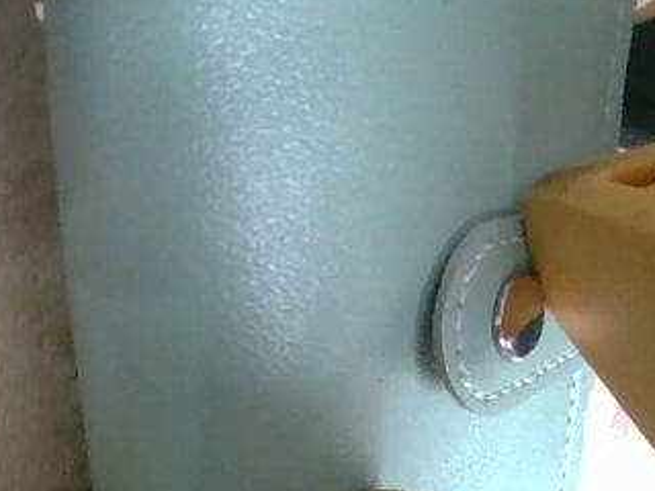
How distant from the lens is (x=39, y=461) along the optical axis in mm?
84

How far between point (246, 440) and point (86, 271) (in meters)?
0.021

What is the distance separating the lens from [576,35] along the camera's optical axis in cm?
9.2

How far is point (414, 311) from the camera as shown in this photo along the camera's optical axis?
0.084 meters

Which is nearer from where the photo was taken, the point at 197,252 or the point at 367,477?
the point at 197,252

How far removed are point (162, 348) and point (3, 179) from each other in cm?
2.3

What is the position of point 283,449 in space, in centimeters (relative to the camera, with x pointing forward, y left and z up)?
(7.6, 0.4, -1.9)

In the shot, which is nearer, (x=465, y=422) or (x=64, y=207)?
(x=64, y=207)

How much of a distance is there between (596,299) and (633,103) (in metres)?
0.043

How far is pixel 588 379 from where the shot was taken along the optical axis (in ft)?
0.378

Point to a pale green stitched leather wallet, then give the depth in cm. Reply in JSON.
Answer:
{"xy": [258, 164], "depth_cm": 6.6}

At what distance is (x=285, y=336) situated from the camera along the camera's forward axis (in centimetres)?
7.3

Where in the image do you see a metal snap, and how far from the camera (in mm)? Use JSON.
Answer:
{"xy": [514, 311], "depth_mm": 92}

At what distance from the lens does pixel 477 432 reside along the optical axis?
98 mm

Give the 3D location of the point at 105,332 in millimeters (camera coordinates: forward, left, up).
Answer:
(68, 20, -8)

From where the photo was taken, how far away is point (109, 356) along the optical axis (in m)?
0.069

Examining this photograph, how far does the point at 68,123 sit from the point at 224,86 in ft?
0.044

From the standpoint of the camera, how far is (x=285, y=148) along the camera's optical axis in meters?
0.067

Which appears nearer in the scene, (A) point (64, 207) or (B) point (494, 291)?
(A) point (64, 207)
